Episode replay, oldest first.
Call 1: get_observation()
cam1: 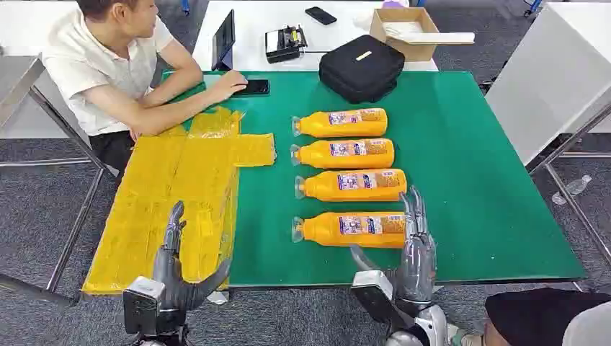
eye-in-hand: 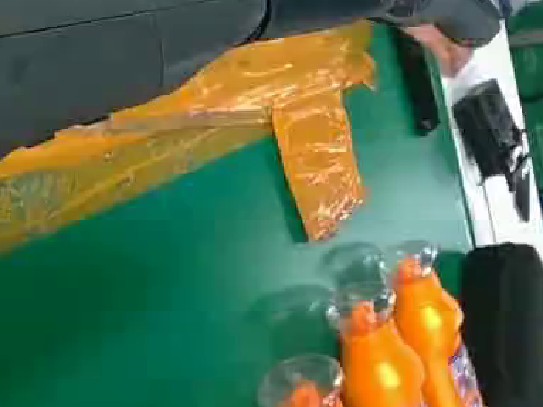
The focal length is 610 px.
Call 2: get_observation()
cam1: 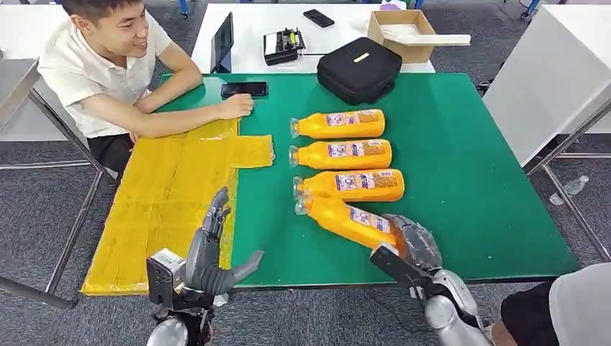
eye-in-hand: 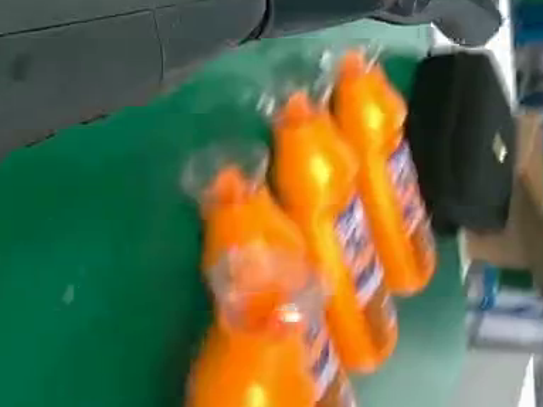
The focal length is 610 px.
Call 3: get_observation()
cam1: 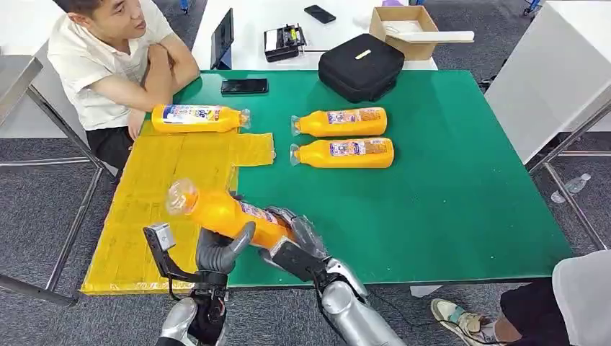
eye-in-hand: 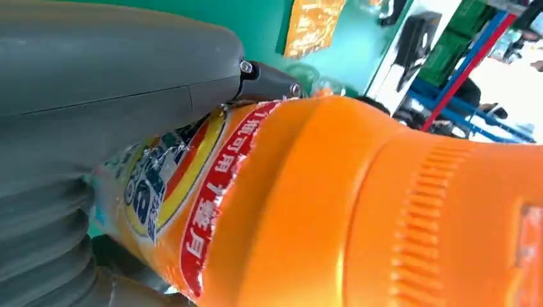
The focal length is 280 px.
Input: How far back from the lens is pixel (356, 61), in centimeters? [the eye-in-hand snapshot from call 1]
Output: 67.2
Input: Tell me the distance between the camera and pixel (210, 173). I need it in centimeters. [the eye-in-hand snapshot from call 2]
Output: 46.6
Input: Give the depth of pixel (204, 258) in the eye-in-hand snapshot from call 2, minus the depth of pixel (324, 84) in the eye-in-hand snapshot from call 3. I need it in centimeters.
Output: -12.7
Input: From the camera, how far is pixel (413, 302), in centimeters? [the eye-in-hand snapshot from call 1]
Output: 61.7
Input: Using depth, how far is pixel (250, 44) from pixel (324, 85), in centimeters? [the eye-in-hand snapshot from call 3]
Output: 27.2
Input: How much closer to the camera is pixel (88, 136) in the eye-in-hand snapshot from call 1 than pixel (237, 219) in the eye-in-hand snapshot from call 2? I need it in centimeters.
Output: 7.4
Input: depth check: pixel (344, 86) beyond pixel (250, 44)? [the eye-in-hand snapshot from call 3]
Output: Yes
